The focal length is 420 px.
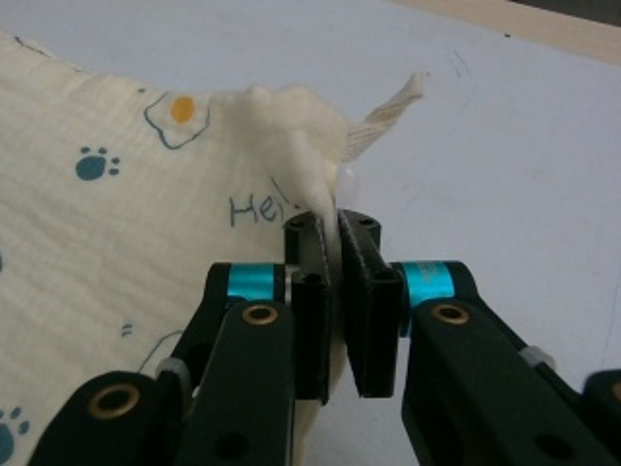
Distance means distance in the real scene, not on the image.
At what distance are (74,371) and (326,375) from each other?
89 millimetres

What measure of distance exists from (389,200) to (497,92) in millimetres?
86

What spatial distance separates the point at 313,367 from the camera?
0.08m

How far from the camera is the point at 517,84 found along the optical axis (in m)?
0.20

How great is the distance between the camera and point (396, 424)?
120 millimetres

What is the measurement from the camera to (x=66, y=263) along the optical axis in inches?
5.75

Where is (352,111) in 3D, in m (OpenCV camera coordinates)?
(0.019, -0.055, 0.192)

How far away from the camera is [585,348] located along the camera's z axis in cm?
13.3

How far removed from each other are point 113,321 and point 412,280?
0.10 meters

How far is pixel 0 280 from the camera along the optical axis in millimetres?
142

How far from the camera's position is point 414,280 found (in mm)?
82

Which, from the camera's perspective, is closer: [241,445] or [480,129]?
[241,445]

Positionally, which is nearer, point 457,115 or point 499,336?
point 499,336

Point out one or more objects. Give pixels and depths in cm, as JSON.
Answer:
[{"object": "cloth", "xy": [301, 125], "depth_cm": 13.2}]

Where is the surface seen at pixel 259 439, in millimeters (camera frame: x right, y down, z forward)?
(-6, 23, 46)

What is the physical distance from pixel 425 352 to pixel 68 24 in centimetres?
27.0

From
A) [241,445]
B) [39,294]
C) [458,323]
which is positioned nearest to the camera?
[241,445]

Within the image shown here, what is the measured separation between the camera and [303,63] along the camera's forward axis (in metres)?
0.21
